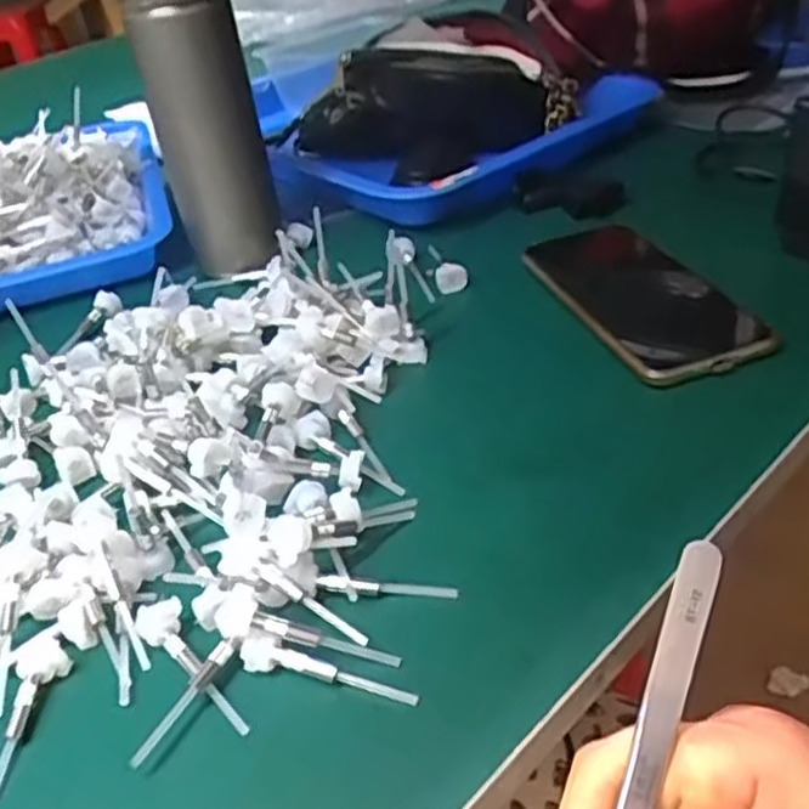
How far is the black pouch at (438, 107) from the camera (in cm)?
64.5
